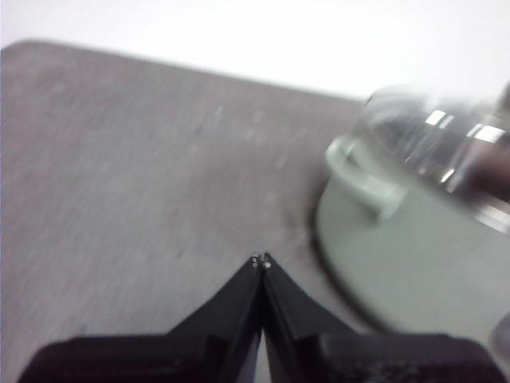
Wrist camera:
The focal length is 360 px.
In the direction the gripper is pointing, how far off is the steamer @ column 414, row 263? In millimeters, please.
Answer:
103
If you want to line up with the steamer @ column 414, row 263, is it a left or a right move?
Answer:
right
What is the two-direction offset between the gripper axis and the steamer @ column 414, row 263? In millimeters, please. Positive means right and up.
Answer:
[106, -63]
